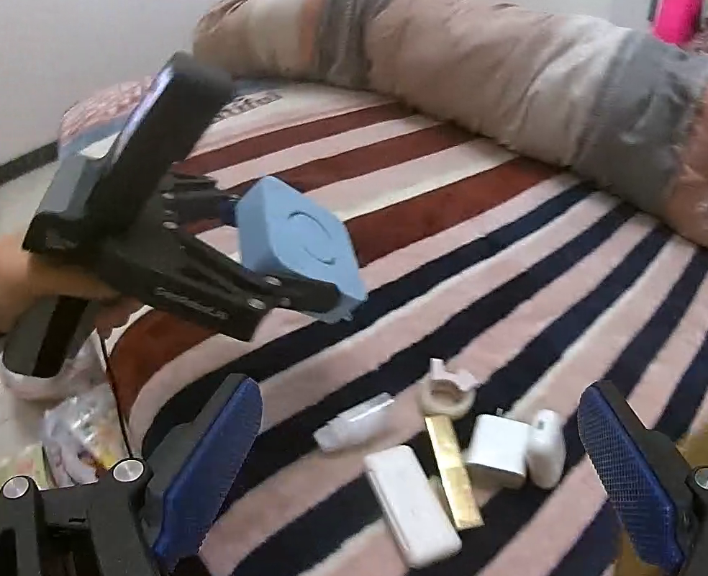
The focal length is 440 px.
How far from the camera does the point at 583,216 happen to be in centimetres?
54.1

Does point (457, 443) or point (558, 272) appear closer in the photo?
point (457, 443)

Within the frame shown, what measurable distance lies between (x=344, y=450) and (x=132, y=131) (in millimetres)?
246

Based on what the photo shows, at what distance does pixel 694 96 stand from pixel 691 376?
37.2 centimetres

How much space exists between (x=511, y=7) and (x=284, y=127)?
440 millimetres

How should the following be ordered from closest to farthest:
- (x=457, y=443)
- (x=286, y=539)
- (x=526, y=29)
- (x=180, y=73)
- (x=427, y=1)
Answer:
1. (x=180, y=73)
2. (x=286, y=539)
3. (x=457, y=443)
4. (x=526, y=29)
5. (x=427, y=1)

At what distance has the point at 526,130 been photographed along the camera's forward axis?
23.62 inches

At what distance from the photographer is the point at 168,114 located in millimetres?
162

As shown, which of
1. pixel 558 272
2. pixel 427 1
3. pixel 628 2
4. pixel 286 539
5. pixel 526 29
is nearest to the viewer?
pixel 286 539

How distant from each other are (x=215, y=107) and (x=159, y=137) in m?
0.027

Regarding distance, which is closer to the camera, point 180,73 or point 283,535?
point 180,73

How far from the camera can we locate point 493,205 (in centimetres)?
55.2

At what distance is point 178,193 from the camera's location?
0.861 ft

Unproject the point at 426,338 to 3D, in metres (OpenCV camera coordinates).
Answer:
(0.063, 0.044, 0.383)

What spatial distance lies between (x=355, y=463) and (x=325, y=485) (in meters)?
0.027

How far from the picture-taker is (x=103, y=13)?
5.226 ft

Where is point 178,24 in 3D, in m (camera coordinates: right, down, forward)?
(-0.954, -1.317, 1.863)

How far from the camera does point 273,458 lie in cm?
29.9

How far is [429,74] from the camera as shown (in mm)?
662

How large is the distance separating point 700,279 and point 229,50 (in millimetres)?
973

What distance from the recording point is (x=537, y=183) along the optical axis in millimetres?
600

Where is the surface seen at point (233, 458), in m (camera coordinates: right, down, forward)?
(-0.031, 0.043, 0.103)
